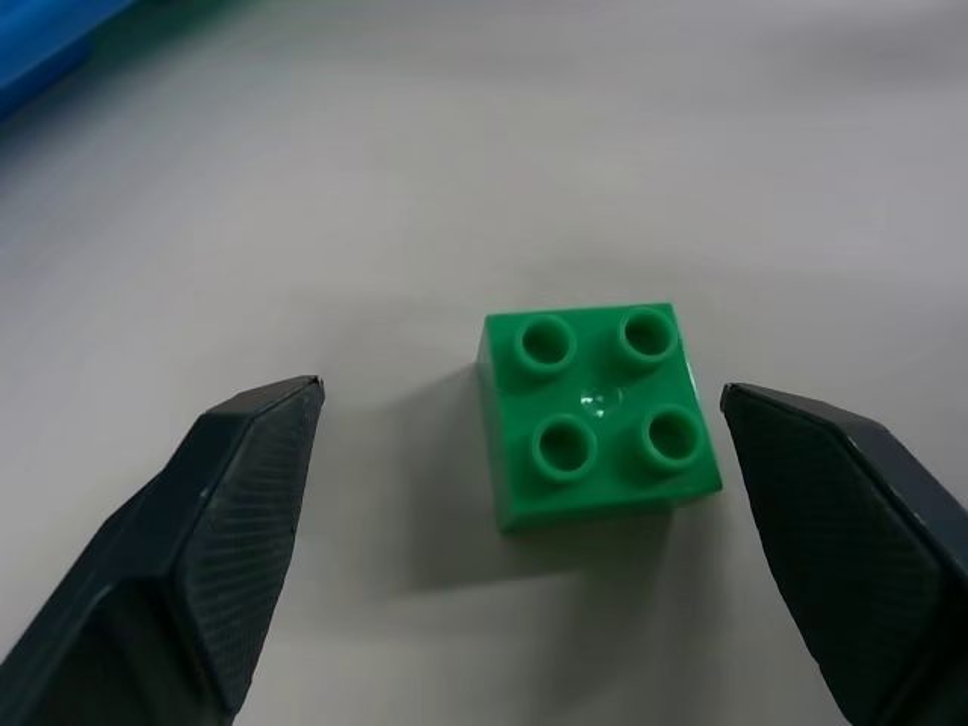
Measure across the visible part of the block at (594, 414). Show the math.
True size ≈ 3.1 cm
Edge pixels: (577, 309), (610, 506)
Apparent size = sqrt((610 - 577)^2 + (506 - 309)^2) = 200 px
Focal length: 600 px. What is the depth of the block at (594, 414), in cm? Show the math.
Depth = focal length * true size / apparent size = 600 * 3.1 / 200 = 9.3 cm
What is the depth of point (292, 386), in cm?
9.0
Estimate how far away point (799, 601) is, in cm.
7.6
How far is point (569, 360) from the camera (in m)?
0.09
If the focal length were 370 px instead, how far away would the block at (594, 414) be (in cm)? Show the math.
Depth = focal length * true size / apparent size = 370 * 3.1 / 200 = 5.7 cm
